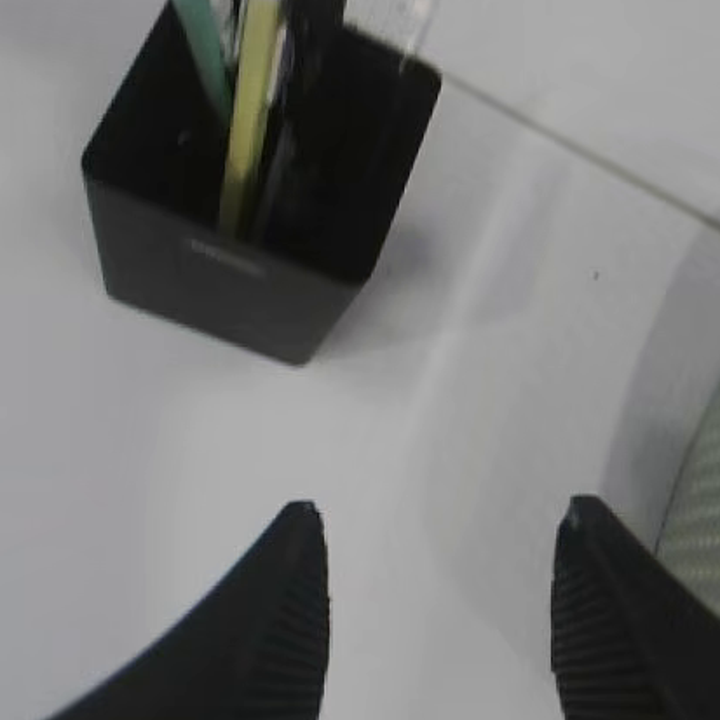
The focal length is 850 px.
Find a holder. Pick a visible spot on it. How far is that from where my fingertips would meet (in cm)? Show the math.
Where the fingertips would meet: pixel (438, 525), depth ≈ 12.1 cm
Holder: pixel (271, 295), depth ≈ 23.8 cm
Ahead = object depth - fingertip depth = 23.8 - 12.1 = 11.7 cm
Right of the fingertips ≈ -4.8 cm
Down from the fingertips ≈ -3.9 cm
Straight-line distance = √(ahead² + right² + down²) = √(11.7² + (-4.8)² + (-3.9)²) = 13.2 cm
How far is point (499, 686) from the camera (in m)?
0.301
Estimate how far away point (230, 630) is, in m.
0.084
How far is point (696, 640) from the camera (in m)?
0.081
